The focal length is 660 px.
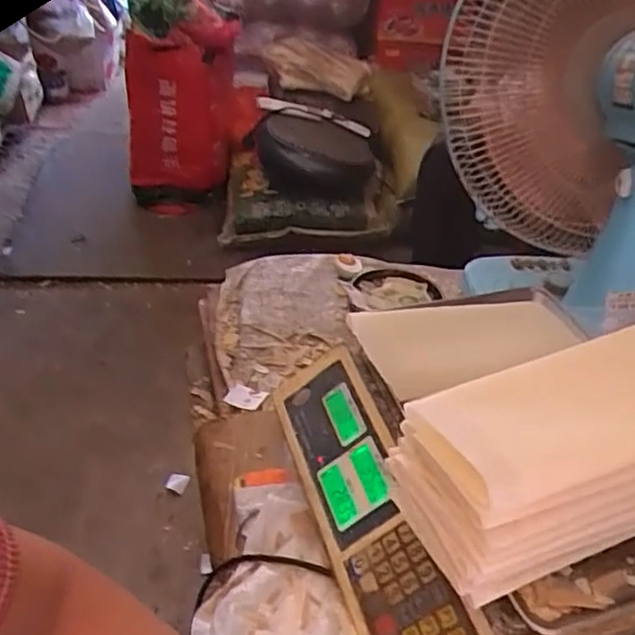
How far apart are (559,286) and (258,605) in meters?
0.585

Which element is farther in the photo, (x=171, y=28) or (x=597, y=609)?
(x=171, y=28)

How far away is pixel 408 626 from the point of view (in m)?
0.491

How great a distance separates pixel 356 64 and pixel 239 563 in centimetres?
178.0

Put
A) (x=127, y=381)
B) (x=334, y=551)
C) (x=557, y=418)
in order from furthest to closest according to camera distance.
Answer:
1. (x=127, y=381)
2. (x=334, y=551)
3. (x=557, y=418)

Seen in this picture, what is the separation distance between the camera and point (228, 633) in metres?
0.519

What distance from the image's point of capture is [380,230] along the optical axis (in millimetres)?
1876

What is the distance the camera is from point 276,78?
2.004m

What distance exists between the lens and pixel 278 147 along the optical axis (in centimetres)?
180.2

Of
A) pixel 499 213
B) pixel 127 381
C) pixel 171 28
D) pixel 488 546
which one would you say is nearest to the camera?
pixel 488 546

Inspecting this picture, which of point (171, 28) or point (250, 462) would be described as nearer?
point (250, 462)

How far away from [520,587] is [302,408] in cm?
27.9

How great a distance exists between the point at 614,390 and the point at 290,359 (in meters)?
0.425

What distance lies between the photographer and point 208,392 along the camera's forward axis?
0.836m

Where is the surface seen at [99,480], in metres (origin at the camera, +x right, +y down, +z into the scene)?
(-0.423, 0.317, 1.271)

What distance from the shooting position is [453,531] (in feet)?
1.431

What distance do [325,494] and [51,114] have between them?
2311 millimetres

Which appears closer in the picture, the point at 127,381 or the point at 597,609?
the point at 597,609

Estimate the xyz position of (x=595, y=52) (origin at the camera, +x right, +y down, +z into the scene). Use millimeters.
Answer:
(320, -306, 758)

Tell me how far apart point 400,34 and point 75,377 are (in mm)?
1600

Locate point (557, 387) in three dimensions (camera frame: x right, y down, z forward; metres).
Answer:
(0.176, 0.051, 0.483)

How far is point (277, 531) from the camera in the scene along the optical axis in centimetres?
60.5

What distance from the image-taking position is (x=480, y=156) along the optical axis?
2.627 feet
